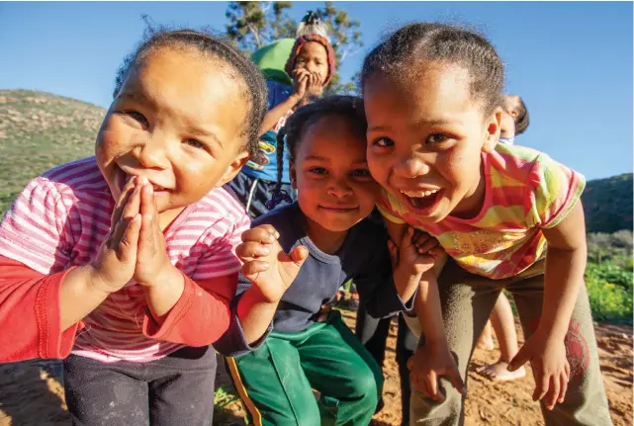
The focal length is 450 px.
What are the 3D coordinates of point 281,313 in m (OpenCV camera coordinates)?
(-0.16, 0.46, 2.07)

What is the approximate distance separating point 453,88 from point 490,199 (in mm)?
532

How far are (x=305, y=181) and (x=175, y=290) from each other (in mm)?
769

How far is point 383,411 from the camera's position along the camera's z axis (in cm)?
290

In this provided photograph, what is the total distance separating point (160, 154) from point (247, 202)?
183 centimetres

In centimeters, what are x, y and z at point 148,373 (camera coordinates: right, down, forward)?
(-65, 62, 176)

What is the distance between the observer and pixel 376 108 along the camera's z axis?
1671mm

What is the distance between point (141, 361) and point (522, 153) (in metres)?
1.74

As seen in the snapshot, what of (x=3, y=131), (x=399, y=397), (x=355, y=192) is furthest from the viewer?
(x=3, y=131)

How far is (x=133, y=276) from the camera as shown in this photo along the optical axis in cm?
133

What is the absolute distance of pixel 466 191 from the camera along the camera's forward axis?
176 centimetres

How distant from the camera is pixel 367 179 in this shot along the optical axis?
76.2 inches

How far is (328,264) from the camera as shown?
6.77 feet

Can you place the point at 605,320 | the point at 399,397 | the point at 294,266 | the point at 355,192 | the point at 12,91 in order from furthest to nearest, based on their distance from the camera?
the point at 12,91 → the point at 605,320 → the point at 399,397 → the point at 355,192 → the point at 294,266

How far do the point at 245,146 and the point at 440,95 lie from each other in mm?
717

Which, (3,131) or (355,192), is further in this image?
(3,131)

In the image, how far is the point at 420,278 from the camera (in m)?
2.15

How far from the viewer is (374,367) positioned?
215 centimetres

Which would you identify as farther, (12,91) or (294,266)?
(12,91)

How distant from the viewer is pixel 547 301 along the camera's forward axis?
6.52 ft

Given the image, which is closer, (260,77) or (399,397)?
(260,77)

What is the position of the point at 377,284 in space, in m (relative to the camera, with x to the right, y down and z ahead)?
(0.30, 0.35, 2.23)

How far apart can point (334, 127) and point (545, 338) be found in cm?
129
